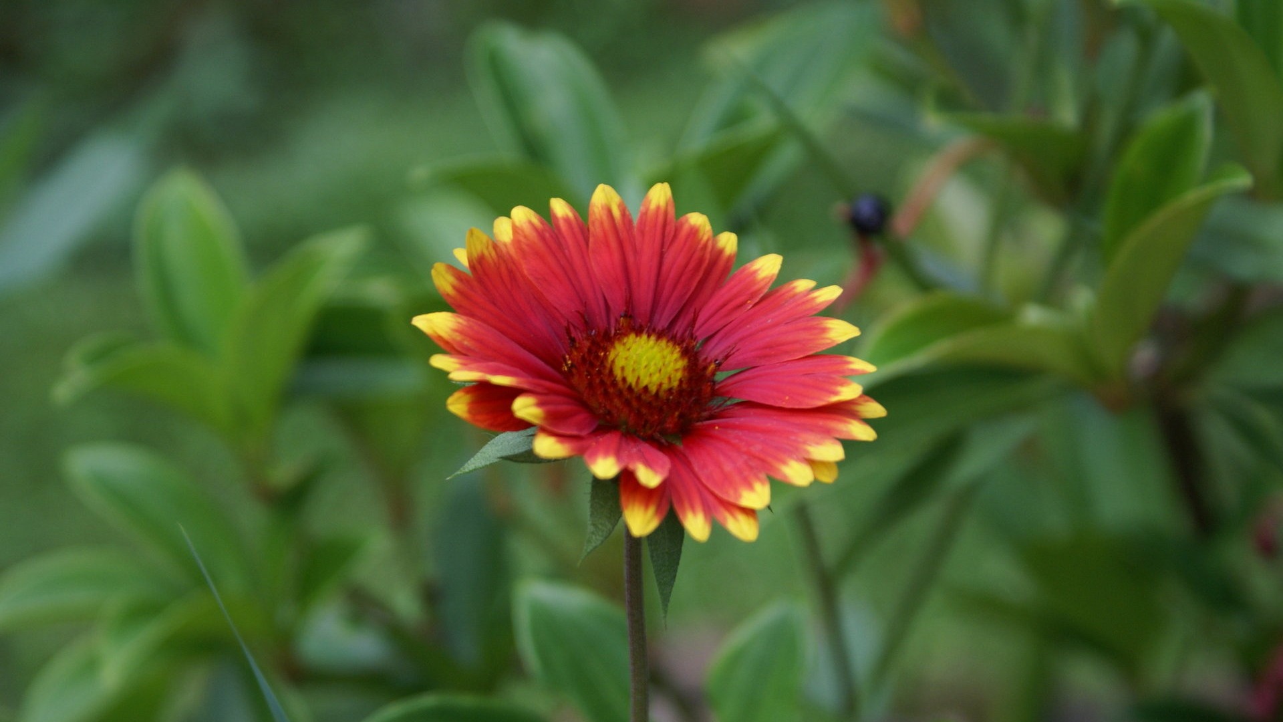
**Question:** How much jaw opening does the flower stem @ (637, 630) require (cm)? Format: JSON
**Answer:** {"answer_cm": 0.2}

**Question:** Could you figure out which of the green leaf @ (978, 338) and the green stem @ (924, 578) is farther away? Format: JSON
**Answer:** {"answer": "green stem"}

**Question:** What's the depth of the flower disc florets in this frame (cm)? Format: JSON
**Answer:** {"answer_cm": 24.9}

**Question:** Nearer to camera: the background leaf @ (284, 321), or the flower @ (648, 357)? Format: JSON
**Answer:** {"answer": "flower"}

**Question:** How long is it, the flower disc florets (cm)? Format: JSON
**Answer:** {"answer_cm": 2.2}

